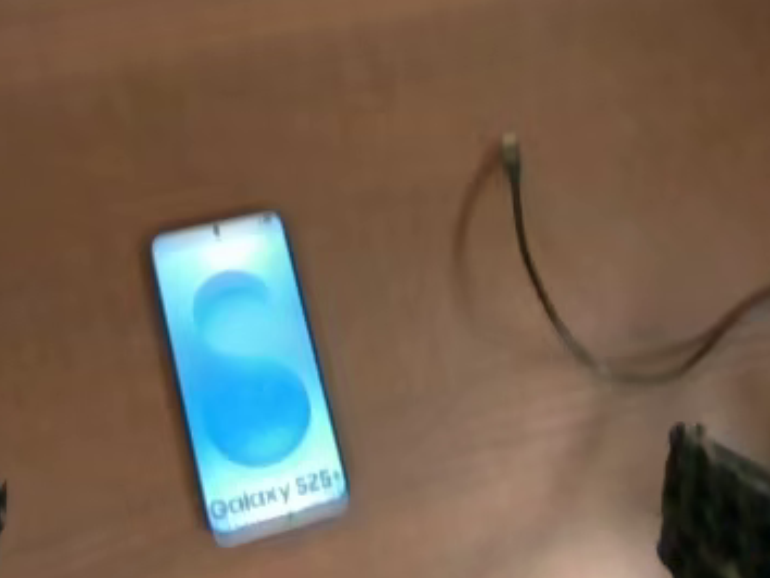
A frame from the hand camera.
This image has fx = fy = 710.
Jaw opening for the phone?
~7.2 centimetres
Give me the range from the camera to the phone.
~36.6 centimetres
What's the end-to-end length of the phone?
~16.5 centimetres
